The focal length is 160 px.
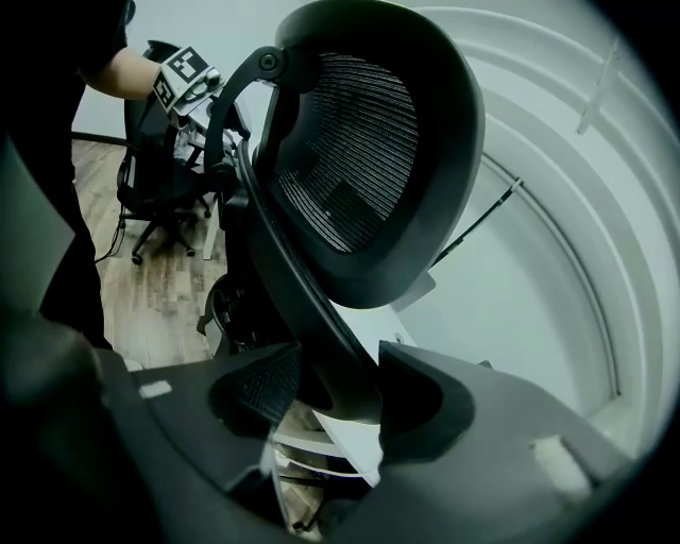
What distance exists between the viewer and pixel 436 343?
2.712ft

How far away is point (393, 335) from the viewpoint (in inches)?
25.07

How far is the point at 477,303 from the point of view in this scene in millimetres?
718

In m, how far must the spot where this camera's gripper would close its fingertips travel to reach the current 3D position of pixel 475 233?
1.030

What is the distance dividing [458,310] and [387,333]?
19.82 inches

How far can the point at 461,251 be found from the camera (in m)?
0.788

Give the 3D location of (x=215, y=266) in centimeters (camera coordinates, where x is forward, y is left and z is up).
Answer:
(103.3, 94.7, 2.3)

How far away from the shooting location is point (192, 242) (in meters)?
0.992

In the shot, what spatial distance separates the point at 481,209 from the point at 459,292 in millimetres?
499

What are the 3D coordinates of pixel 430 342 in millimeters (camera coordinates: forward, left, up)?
(843, -543, -443)

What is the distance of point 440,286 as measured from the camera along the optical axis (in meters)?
0.848

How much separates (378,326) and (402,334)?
164 millimetres

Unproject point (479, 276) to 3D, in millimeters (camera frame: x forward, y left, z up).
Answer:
(721, -766, -42)

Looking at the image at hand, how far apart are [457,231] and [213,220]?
1.501 metres

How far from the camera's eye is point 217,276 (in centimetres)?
99.9

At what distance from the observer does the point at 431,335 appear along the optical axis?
33.30 inches

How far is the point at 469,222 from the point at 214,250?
1801 millimetres

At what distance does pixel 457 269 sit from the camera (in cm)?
80.0

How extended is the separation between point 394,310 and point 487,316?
54.4 cm
